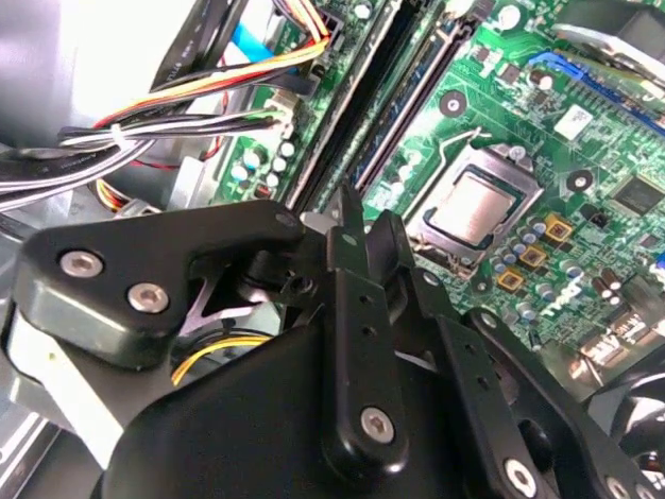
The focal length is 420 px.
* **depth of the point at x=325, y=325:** 9.0 centimeters.
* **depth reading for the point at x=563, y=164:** 19.9 centimeters.
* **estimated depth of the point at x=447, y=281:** 24.2 centimeters.
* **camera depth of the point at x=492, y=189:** 20.2 centimeters.
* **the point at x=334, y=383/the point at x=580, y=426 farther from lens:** The point at x=580, y=426.
